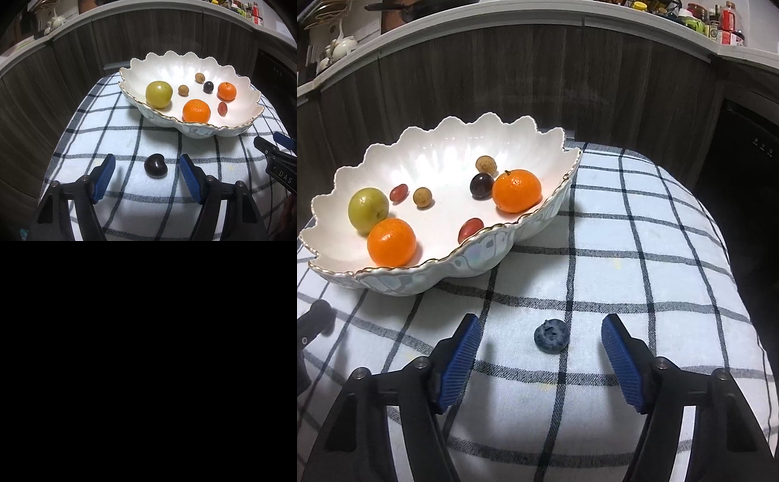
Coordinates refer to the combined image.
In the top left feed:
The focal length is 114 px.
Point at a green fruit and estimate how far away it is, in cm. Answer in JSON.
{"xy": [158, 94], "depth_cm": 17.3}
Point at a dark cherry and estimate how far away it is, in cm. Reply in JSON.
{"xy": [156, 165], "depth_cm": 12.3}
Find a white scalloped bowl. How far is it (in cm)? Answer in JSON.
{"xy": [241, 89], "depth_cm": 18.4}
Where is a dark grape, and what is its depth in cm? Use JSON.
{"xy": [208, 86], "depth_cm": 22.0}
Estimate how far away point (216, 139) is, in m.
0.160
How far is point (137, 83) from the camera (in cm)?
22.2
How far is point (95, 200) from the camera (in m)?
0.057
